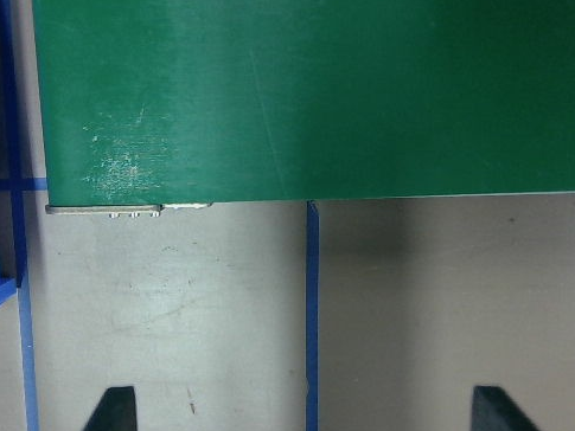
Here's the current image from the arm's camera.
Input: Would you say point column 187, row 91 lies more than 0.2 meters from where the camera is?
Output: yes
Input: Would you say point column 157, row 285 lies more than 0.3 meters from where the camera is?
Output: yes
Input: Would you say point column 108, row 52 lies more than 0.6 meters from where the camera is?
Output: no
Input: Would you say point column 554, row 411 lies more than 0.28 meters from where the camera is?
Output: yes
